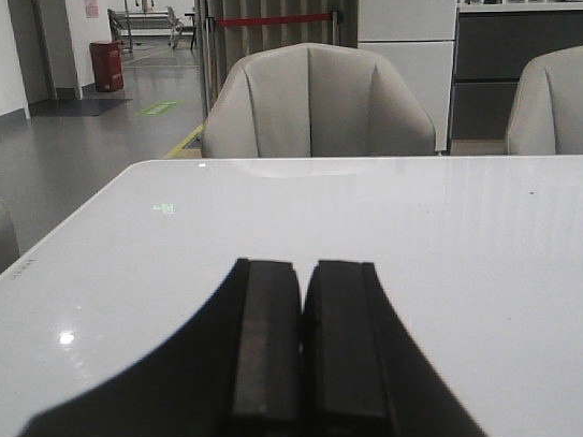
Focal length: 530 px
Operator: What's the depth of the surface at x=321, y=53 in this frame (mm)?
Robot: 1179 millimetres
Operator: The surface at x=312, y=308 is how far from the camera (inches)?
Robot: 3.9 inches
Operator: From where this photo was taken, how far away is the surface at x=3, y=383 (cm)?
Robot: 41.3 centimetres
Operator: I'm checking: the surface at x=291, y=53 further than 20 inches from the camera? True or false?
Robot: True
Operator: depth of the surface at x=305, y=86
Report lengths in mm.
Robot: 1184 millimetres
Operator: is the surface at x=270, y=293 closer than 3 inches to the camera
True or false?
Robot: False
